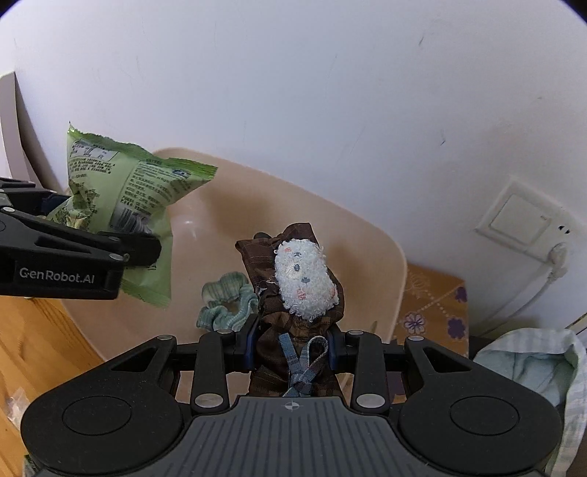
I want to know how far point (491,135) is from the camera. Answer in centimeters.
Looks like 17.9 cm.
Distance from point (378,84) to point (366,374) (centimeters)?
About 23.1 cm.
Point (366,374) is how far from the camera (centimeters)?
Around 6.6 cm.
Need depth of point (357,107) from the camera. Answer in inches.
8.7 in or so.
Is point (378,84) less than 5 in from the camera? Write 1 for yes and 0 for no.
0
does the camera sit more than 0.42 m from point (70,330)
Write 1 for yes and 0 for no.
0
